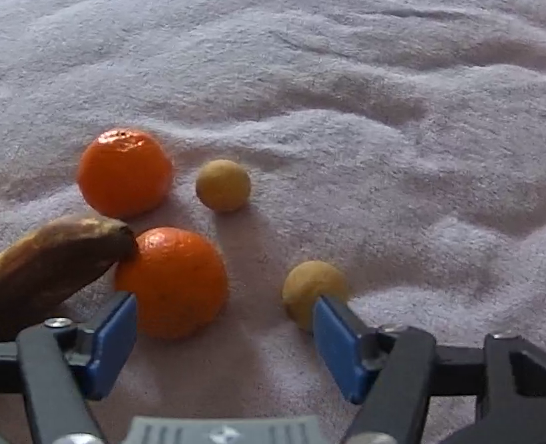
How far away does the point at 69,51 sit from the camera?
349 millimetres

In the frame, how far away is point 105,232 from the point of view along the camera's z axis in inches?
7.32

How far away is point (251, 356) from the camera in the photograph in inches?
7.87

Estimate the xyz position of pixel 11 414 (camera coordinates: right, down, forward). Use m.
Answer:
(-0.109, 0.085, 0.183)

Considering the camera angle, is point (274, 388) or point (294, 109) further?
point (294, 109)

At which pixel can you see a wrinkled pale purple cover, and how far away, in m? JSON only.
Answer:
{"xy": [367, 35], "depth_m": 0.307}

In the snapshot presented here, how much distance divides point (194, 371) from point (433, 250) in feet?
0.379

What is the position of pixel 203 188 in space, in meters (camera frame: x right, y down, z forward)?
(-0.032, -0.015, 0.231)

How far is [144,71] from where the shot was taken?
317 millimetres

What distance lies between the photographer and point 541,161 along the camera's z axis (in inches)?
9.21

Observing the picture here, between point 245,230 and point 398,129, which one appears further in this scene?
point 398,129

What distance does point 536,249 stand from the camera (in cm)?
20.9

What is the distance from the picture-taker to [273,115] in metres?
0.274

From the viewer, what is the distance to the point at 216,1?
355mm

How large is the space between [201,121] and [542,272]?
0.197 meters

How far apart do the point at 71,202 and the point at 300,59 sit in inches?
6.33

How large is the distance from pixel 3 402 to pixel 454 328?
193mm

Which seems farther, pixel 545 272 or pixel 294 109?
pixel 294 109
